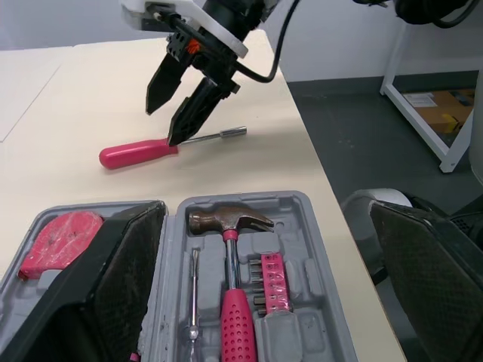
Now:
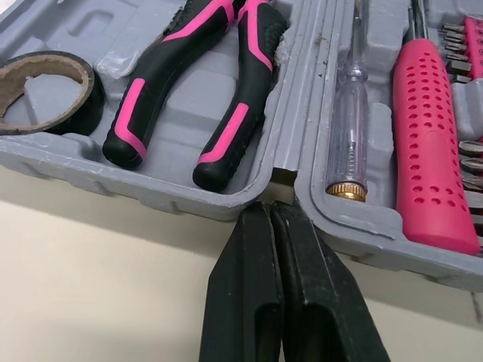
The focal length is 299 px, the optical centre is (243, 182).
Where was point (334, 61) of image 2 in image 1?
[172, 344]
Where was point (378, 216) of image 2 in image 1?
out of view
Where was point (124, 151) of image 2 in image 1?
out of view
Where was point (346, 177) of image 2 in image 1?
out of view
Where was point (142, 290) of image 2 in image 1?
out of view
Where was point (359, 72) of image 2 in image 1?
[195, 335]
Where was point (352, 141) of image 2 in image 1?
out of view
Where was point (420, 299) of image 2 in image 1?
out of view
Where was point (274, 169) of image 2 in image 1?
out of view
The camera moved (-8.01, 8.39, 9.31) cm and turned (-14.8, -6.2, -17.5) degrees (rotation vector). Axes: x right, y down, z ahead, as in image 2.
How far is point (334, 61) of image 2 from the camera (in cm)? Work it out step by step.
In image 1: (172, 344)
Lens distortion: small
With the camera's turn undone = (172, 344) rotated by (14.8, 6.2, 17.5) degrees = (181, 233)
Disparity in y = 233 − 61 = 172 px
Pixels from centre = 233 − 182 = 51 px
Depth = (focal length × move down − pixels from centre × move ahead) ÷ disparity = (299 × 8.39 − 51 × 9.31) ÷ 172 = (2508.61 − 474.81) ÷ 172 = 2033.8 ÷ 172 = 11.8 cm
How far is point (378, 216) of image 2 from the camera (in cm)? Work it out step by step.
In image 1: out of view, so can't triangulate
Depth ≈ 8.6 cm
